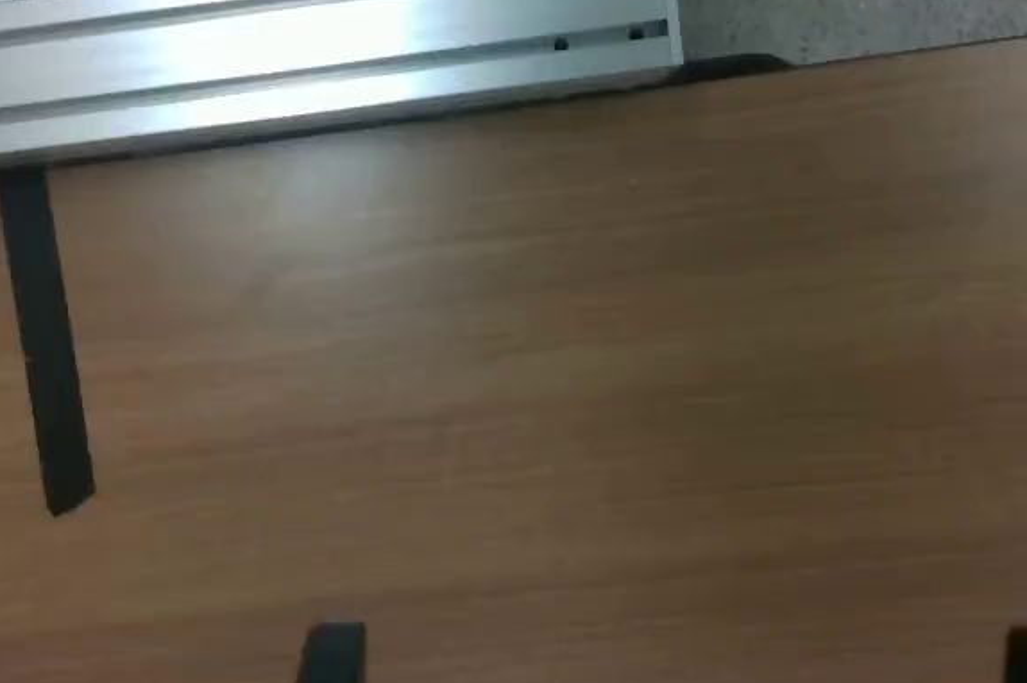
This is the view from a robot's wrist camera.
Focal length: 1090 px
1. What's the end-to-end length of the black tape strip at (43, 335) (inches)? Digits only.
6.3
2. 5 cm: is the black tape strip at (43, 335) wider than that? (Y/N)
N
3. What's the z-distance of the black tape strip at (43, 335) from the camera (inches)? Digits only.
19.9
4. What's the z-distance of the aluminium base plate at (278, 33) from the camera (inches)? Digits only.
18.1
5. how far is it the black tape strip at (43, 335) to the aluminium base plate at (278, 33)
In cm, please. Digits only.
17.9
